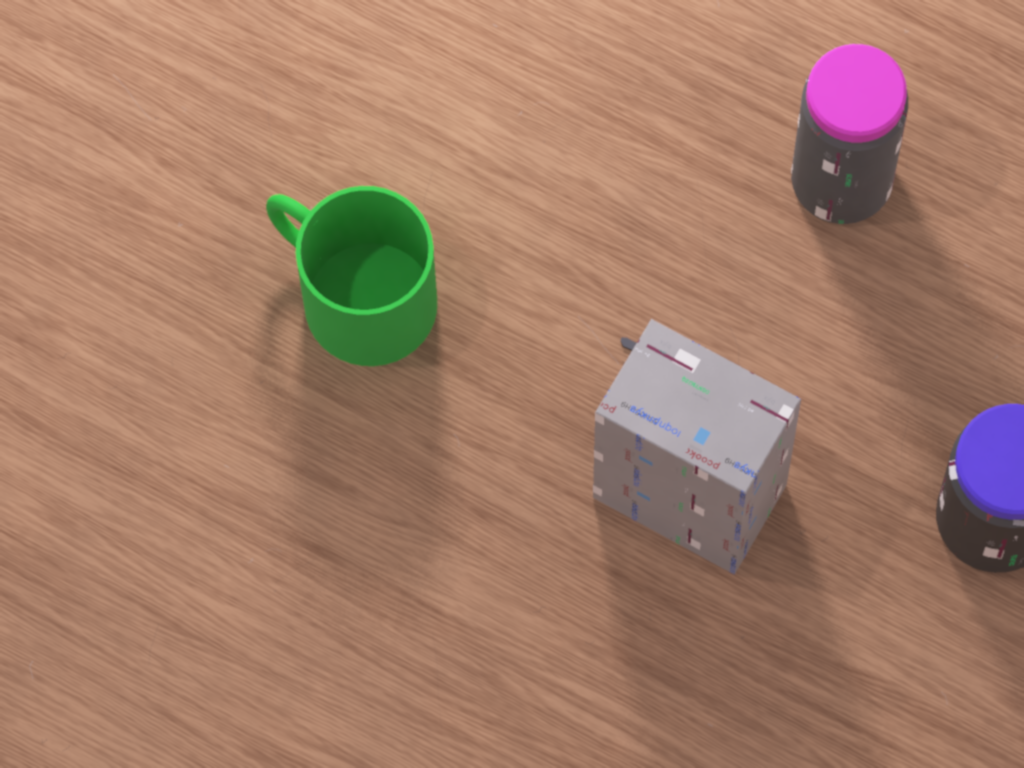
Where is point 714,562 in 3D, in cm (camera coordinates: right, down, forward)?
(12.5, 11.1, 262.1)

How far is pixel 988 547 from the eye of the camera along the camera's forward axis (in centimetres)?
256.8

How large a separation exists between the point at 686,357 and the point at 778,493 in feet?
0.546

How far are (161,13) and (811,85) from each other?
0.453 meters

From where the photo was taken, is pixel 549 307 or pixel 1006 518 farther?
pixel 549 307

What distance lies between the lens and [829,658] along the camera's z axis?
2603mm

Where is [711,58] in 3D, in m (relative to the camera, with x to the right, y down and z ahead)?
(0.129, -0.211, 2.735)

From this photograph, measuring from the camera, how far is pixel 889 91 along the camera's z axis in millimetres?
2565

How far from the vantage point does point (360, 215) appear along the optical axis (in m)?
2.644

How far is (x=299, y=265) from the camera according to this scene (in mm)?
2589

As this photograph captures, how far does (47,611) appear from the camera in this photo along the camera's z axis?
2618mm

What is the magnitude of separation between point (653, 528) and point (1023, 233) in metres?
0.309

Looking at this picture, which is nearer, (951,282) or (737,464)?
(737,464)

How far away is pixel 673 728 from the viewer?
2.590m

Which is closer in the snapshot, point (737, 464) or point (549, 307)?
point (737, 464)

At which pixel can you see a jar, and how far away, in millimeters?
(849, 134), 2558 millimeters

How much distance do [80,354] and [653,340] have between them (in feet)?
1.307

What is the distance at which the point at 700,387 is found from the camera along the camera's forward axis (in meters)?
2.485
